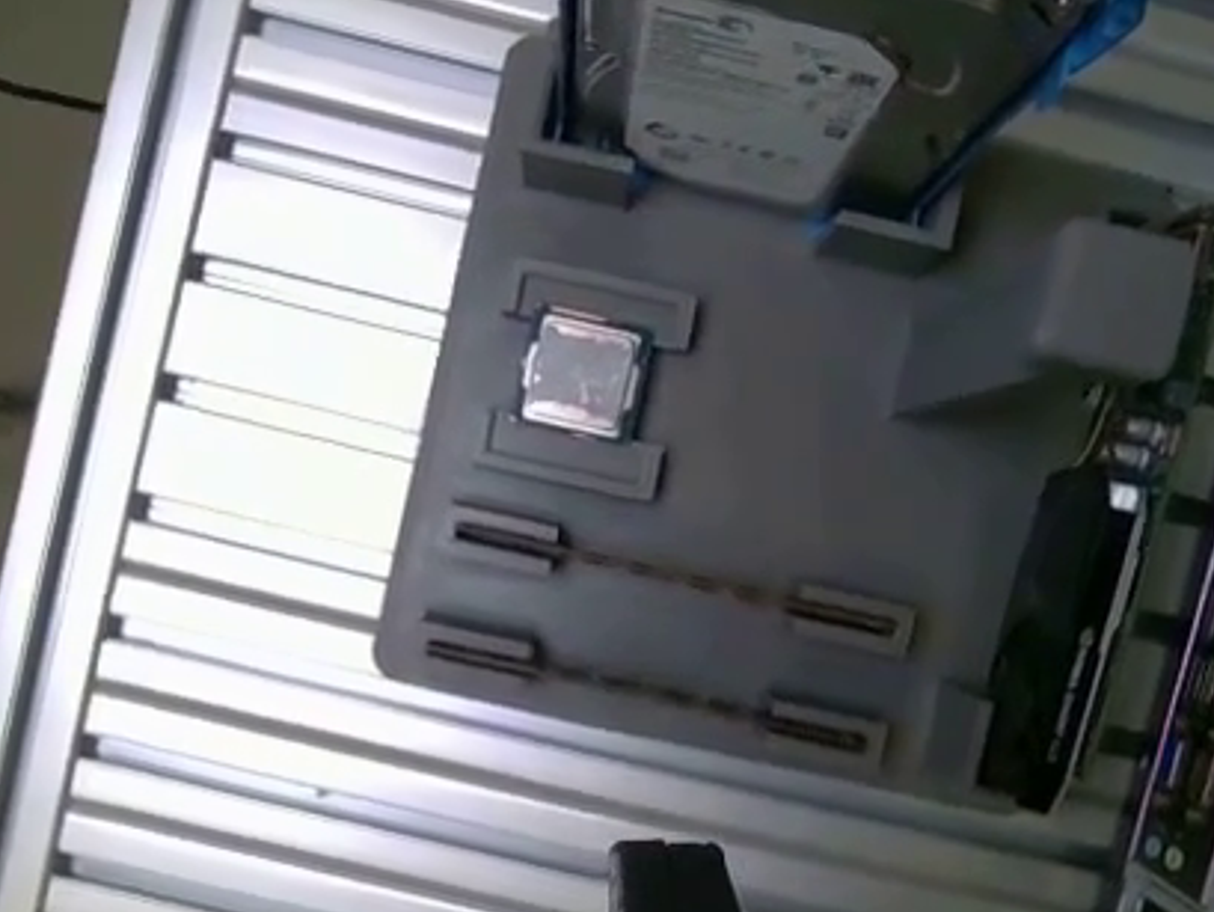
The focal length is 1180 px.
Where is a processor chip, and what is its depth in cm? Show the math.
Pixel: (586, 366)
Endpoints: (524, 359), (639, 388)
Size in the image = √((639 - 524)² + (388 - 359)²) = 119 px
Actual size ≈ 3.6 cm
Distance = focal length × actual size / size in the image = 1180 × 3.6 / 119 = 35.7 cm
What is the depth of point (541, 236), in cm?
36.3
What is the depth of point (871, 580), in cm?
37.0
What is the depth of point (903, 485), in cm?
36.9
